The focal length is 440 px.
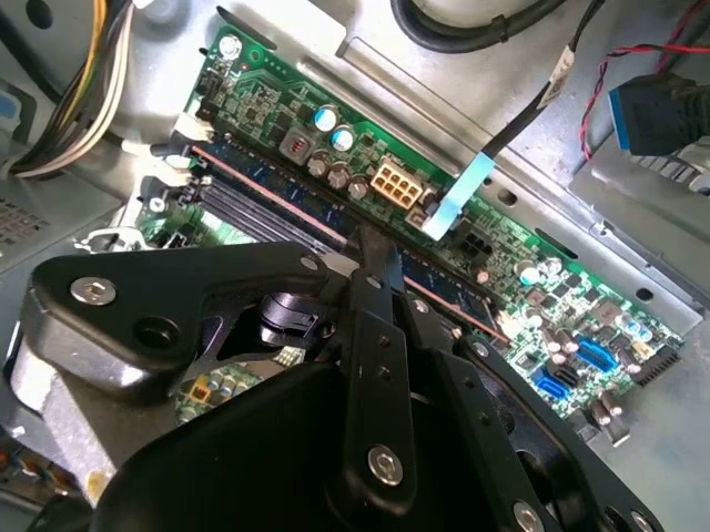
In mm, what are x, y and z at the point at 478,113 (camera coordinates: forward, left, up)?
(179, -51, 62)

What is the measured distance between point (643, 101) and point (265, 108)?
5.06 inches

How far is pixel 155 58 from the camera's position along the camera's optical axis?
0.174 metres

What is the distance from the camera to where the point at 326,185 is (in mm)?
173

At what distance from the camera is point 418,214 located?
0.176 metres

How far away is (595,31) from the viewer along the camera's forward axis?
0.160m

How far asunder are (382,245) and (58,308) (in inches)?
4.10

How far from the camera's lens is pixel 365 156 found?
173 millimetres

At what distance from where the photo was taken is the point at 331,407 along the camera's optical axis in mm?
77

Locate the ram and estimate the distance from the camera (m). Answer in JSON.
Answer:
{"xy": [291, 198], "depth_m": 0.159}

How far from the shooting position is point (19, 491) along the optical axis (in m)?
0.211

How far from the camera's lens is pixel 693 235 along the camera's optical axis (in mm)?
117

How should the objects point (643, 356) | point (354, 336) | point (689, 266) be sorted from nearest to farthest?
point (354, 336) < point (689, 266) < point (643, 356)

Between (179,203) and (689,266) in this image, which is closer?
(689,266)

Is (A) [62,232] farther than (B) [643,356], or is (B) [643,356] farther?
(B) [643,356]

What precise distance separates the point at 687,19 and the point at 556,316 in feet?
0.409

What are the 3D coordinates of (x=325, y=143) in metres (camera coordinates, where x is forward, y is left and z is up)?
(0.169, 0.011, 0.047)

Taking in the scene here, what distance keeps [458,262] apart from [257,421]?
0.140m
